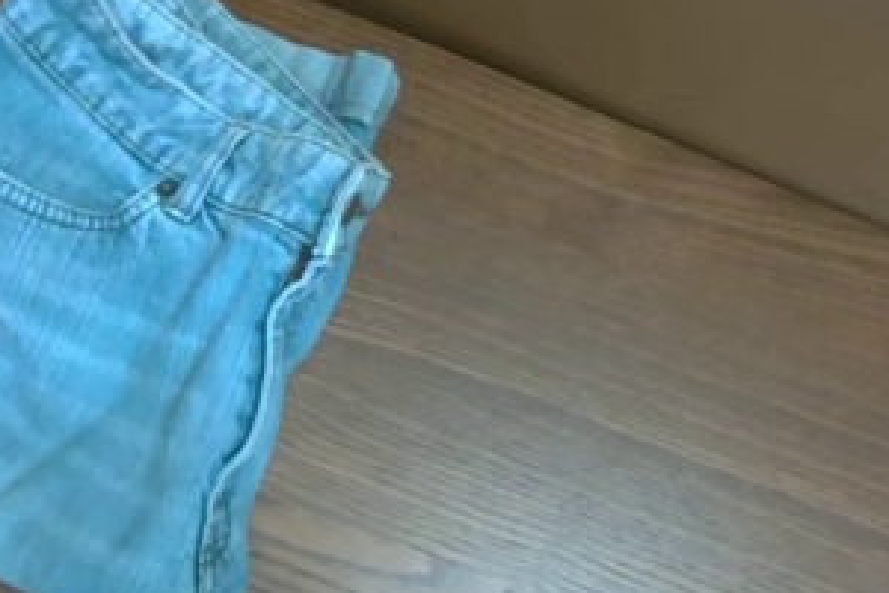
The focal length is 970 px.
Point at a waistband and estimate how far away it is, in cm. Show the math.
Pixel: (208, 126)
Edge pixels: (140, 155), (225, 49)
Apparent span = sqrt((225 - 140)^2 + (155 - 49)^2) = 136 px
Actual span: about 6.0 cm
Distance from the camera = focal length * actual span / apparent span = 970 * 6.0 / 136 = 42.8 cm
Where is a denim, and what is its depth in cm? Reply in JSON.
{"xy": [25, 339], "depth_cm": 39.9}
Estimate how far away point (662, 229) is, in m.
0.51
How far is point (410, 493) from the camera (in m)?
0.44
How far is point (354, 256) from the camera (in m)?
0.48
